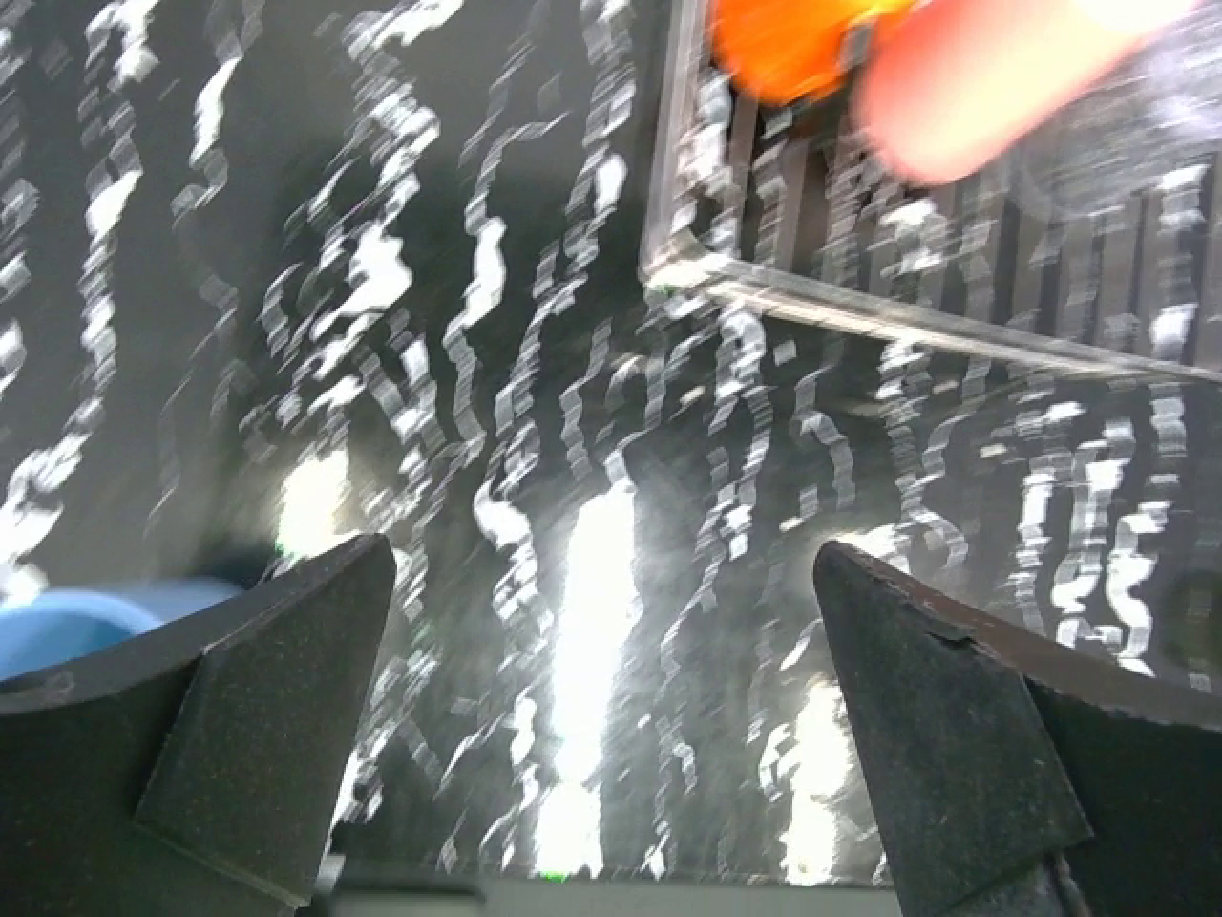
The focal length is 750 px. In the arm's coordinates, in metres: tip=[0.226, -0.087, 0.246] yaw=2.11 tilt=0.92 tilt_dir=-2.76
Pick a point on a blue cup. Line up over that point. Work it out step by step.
Blue cup: pixel (65, 625)
Where the gripper would land: (515, 519)
Offset right in the image ≈ -0.158 m
Offset up in the image ≈ -0.032 m
Image right, in the arm's axes = (cos(yaw), sin(yaw)) = (cos(2.11), sin(2.11)) = (-0.513, 0.858)
Image up, in the arm's axes = (-sin(yaw), cos(yaw)) = (-0.858, -0.513)
Move = offset right × image right + offset up × image up = -0.158 × (-0.513, 0.858) + (-0.032) × (-0.858, -0.513) = (0.109, -0.119) m
New position = tip + move = (0.226, -0.087) + (0.109, -0.119) = (0.335, -0.206) m
Length of the move = √(0.109² + (-0.119)²) = 0.161 m
Already lined up (within 0.02 m)? 0.161 ≥ 0.02, so no
